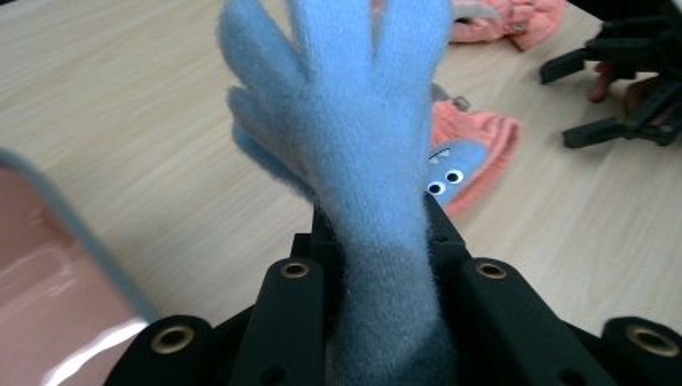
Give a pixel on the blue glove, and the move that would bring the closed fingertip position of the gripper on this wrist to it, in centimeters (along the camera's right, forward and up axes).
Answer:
[354, 121], offset (-0.6, -3.1, 2.4)

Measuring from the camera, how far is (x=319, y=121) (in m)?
0.082

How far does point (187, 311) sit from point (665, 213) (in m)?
0.389

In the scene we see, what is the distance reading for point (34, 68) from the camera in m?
0.285

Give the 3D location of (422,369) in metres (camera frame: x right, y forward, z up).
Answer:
(0.016, 0.067, -0.034)

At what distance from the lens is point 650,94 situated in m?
0.300

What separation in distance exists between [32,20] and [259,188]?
0.873ft

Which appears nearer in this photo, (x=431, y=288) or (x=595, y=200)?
(x=431, y=288)

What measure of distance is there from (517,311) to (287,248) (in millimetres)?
193

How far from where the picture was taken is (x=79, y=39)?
306 mm

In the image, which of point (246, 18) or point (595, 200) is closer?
point (246, 18)

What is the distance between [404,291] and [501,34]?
0.381 metres

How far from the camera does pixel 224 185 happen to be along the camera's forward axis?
10.13 inches

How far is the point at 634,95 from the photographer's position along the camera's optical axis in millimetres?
317

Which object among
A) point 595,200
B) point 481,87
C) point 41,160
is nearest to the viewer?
point 41,160

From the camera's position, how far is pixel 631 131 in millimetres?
284

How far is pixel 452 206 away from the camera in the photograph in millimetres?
256

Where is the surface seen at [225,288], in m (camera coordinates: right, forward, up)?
(-0.074, 0.223, -0.061)
